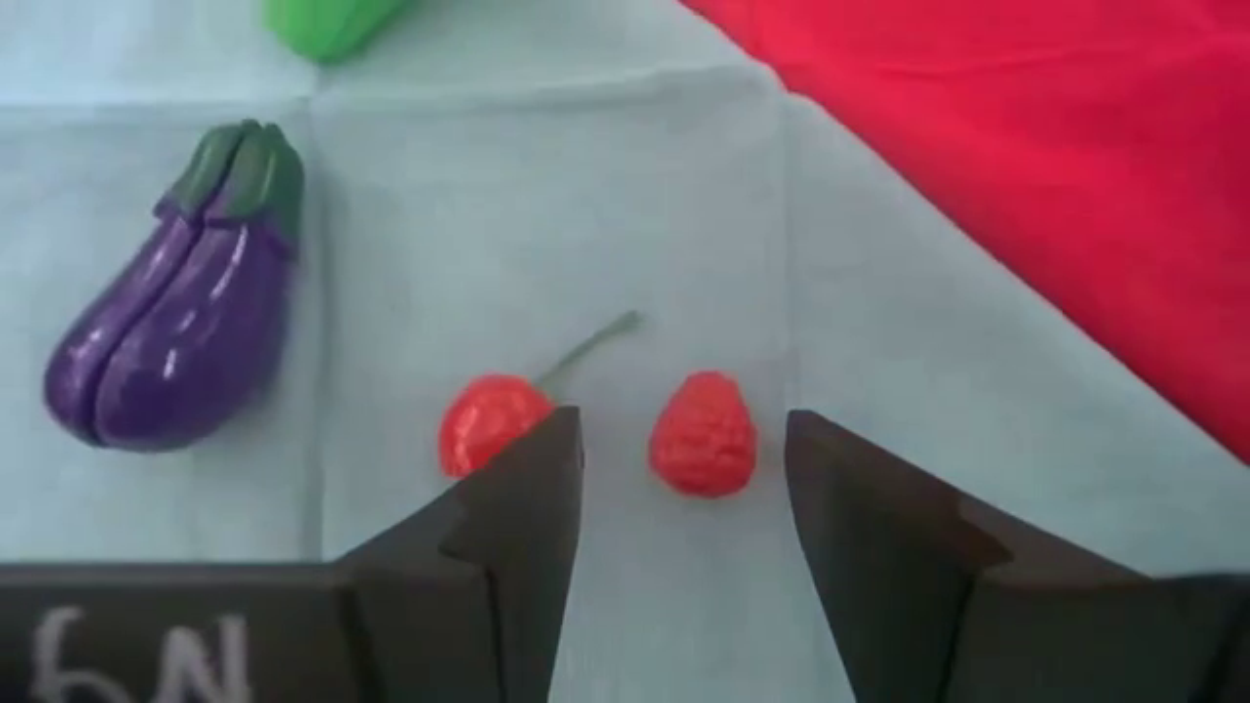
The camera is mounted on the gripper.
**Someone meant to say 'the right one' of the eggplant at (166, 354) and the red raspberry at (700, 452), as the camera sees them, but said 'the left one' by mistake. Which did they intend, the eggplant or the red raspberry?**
the red raspberry

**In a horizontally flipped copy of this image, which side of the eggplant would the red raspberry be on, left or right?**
left

